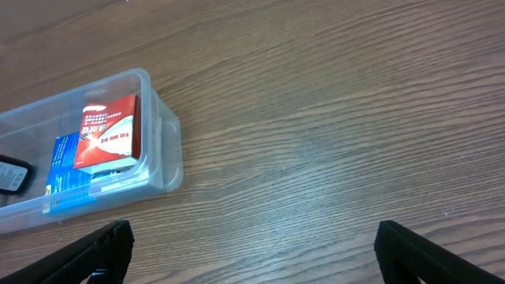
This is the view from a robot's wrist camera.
- Quick check: fingertips to the red box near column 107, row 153, along the approach axis, how far in inches?
- About 7.1 in.
- Quick check: fingertips to the dark bottle, along the approach axis, how far in inches?
- About 9.9 in.
- How far to the left or right of where the gripper is pointing is the red box in inches?
- Looks like 6.4 in left.
- Need the left-right offset of the dark bottle wrt the fingertips. Measure in inches.
- Looks like 13.7 in left.
